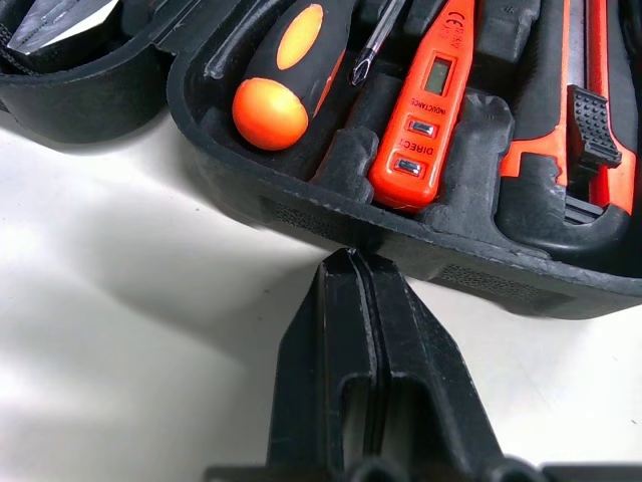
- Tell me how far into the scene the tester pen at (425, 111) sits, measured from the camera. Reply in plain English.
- The range from the camera to the tester pen at (425, 111) is 0.109 metres.
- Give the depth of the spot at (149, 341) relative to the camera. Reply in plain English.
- Along the camera's viewing axis, the spot at (149, 341) is 0.095 metres out.
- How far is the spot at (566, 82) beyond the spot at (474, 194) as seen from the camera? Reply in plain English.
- Measured from the camera, the spot at (566, 82) sits behind the spot at (474, 194) by 0.021 metres.
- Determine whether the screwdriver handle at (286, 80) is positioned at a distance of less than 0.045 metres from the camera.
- no
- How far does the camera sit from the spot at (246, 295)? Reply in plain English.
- Seen from the camera, the spot at (246, 295) lies at a depth of 0.102 metres.
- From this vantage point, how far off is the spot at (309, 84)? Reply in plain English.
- In camera coordinates, the spot at (309, 84) has a depth of 0.110 metres.
